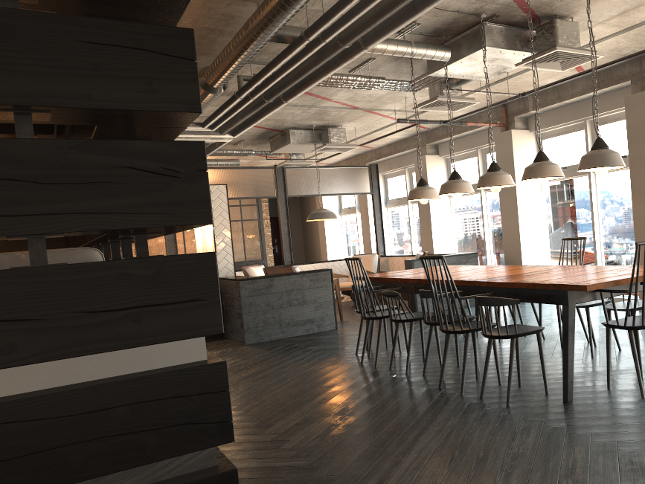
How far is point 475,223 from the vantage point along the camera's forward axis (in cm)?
1119

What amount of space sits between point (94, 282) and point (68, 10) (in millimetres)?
968

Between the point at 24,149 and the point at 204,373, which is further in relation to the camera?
the point at 204,373

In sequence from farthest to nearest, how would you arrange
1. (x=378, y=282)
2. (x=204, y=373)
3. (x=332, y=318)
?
(x=332, y=318) > (x=378, y=282) > (x=204, y=373)

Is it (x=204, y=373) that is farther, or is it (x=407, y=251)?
(x=407, y=251)

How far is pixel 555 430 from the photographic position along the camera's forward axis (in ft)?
10.9

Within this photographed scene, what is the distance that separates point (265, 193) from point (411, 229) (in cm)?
299

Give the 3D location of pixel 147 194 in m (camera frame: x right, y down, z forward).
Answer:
(-0.54, -0.16, 2.33)

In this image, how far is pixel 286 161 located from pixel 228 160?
4.54 feet

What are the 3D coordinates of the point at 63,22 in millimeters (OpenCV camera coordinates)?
(-757, -678, 2265)

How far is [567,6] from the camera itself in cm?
512

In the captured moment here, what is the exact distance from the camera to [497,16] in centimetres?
541

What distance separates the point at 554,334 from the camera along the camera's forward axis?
20.3 ft

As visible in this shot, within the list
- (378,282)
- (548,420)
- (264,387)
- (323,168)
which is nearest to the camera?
(548,420)

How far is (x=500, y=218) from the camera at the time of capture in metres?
10.4

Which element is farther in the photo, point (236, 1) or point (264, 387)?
point (264, 387)

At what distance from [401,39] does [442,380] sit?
3.36 m

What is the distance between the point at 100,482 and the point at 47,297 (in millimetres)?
619

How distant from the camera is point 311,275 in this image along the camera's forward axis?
8.64 metres

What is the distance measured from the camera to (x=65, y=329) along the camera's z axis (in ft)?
7.35

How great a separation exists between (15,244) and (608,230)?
22.0ft

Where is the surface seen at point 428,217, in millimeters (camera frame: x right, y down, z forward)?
(1959, -473, 11846)

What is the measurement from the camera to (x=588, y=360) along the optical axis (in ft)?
15.9
